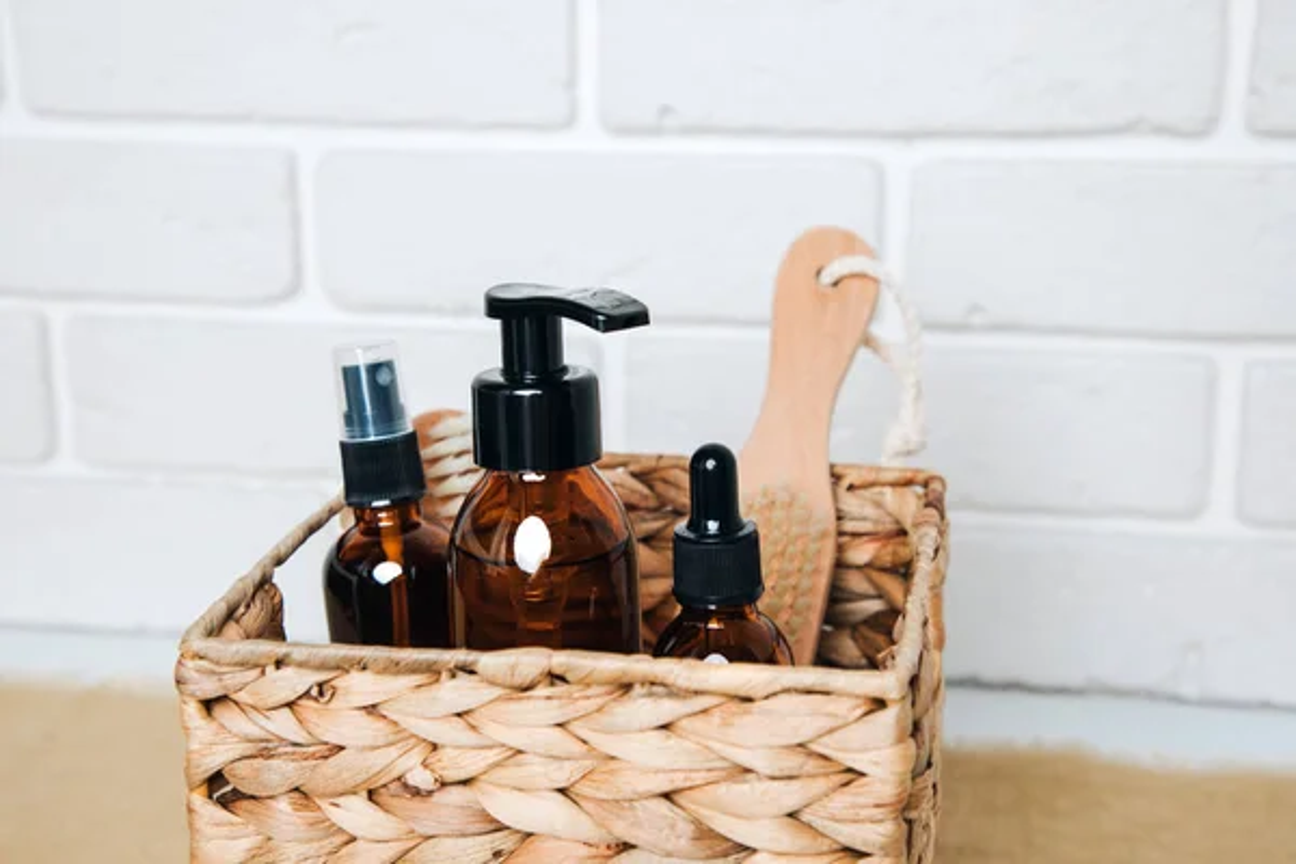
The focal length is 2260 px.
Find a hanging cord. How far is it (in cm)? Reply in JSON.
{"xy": [893, 357], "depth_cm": 73.7}
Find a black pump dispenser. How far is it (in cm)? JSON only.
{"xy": [543, 381], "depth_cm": 62.9}
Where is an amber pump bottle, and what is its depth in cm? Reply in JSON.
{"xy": [545, 489], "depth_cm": 64.5}
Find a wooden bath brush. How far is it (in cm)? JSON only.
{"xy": [804, 430], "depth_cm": 74.1}
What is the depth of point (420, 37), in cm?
87.1
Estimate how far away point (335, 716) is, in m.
0.589
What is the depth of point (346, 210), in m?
0.895
